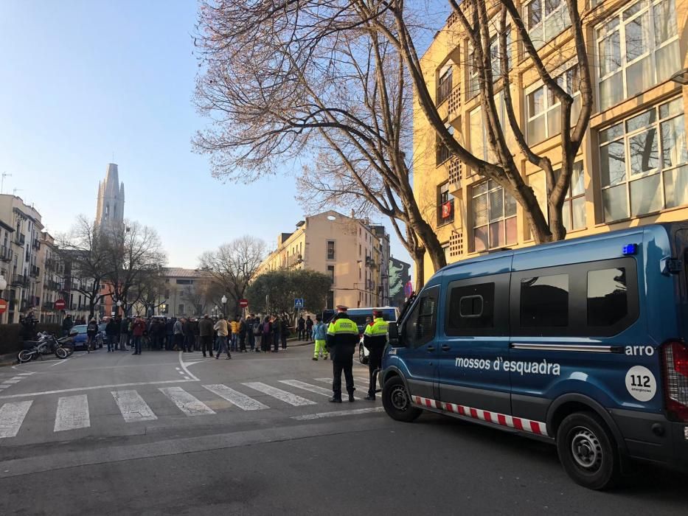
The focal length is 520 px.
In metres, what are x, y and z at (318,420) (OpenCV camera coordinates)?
(-0.38, 2.49, 7.89)

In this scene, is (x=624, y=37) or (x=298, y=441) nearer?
(x=298, y=441)

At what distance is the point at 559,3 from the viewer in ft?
51.7

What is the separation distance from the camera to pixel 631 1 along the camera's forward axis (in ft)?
43.9

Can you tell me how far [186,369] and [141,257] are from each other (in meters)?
37.9

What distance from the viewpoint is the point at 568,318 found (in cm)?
510

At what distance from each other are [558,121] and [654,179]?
418cm

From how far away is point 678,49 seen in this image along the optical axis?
40.2ft

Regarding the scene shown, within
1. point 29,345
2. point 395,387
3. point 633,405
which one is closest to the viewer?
point 633,405

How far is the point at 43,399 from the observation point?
9.99 metres

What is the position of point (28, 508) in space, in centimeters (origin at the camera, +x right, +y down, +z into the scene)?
(-266, 211, 435)

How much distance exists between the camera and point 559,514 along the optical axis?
13.7 feet

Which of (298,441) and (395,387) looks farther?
(395,387)

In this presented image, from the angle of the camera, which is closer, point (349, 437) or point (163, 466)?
point (163, 466)

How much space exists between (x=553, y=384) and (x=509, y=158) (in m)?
7.01

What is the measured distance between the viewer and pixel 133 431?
714 cm

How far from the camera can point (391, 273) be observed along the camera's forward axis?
2962cm

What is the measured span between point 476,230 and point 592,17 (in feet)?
28.4

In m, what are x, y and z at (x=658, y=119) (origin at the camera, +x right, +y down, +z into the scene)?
(7.75, -3.41, 12.71)

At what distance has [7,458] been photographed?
5906mm

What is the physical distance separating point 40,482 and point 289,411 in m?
4.15

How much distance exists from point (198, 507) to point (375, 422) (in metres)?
3.92

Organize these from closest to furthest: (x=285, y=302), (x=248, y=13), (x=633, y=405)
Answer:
(x=633, y=405)
(x=248, y=13)
(x=285, y=302)
